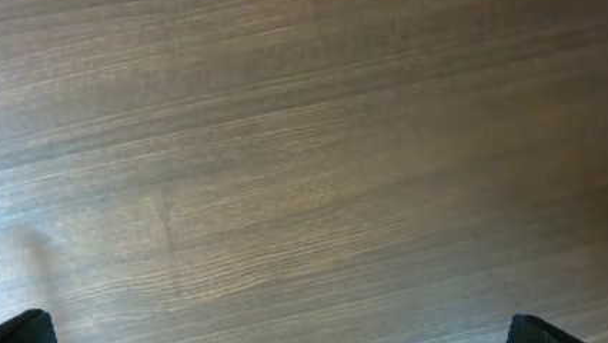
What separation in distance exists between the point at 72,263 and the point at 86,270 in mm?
13

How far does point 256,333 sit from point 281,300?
34 millimetres

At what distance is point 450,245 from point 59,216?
333mm

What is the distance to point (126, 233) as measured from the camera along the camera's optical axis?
15.00 inches

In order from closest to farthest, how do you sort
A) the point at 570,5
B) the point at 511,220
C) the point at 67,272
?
1. the point at 67,272
2. the point at 511,220
3. the point at 570,5

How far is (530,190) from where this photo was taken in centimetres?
41.7

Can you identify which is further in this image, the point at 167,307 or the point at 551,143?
the point at 551,143

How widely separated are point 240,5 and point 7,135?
0.23 metres

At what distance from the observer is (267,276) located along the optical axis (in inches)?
15.29

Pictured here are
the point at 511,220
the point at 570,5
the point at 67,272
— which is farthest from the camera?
the point at 570,5

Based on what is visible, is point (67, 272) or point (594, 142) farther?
point (594, 142)

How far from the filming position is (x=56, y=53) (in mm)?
391

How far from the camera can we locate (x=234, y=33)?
407 mm

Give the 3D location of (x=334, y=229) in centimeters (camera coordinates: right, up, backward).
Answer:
(2.6, -4.9, -39.8)

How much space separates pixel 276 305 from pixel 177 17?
0.26 metres

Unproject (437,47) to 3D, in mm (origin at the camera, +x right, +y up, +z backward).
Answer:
(120, 112, -423)

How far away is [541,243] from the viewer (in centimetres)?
41.3

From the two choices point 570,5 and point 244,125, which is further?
point 570,5

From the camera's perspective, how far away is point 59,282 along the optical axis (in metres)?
0.37

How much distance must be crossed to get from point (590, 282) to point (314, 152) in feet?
0.87

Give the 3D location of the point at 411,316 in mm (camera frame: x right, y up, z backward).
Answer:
(90, -122, -396)

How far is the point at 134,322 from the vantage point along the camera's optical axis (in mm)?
375

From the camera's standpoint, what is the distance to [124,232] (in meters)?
0.38
